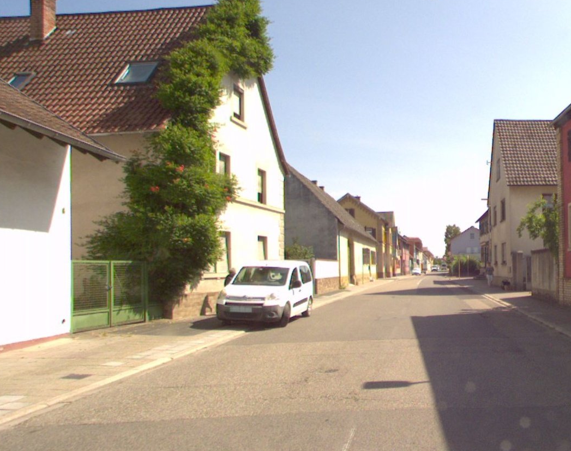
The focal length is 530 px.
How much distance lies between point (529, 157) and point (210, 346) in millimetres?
24267

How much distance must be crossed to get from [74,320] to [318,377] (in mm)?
7799

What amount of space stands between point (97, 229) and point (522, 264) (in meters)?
18.8

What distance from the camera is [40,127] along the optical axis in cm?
1052

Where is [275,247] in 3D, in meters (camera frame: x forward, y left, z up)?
(23.54, 0.20, -0.92)

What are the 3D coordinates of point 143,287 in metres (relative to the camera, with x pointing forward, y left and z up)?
(15.81, 3.46, -1.67)

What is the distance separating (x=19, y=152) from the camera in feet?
39.7

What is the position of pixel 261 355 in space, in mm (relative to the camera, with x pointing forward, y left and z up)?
(9708, 329, -2255)

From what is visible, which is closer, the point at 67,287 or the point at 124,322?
the point at 67,287

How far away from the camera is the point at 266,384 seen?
7.15m

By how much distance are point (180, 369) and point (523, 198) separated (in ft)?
78.3

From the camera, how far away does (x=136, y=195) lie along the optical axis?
16374 mm

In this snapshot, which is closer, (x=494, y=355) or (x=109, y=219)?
(x=494, y=355)

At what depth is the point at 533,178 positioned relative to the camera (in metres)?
27.3

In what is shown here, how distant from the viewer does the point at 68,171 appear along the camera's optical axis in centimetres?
1350

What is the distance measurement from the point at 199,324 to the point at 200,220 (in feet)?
9.15

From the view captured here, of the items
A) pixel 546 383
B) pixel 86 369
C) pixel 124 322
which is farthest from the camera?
pixel 124 322

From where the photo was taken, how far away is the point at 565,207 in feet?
52.7

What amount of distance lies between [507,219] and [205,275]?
18250mm

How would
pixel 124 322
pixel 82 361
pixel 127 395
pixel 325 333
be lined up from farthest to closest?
pixel 124 322, pixel 325 333, pixel 82 361, pixel 127 395

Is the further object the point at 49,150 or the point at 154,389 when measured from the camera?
the point at 49,150

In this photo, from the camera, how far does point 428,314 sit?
15855mm

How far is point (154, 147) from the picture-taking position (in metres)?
16.6
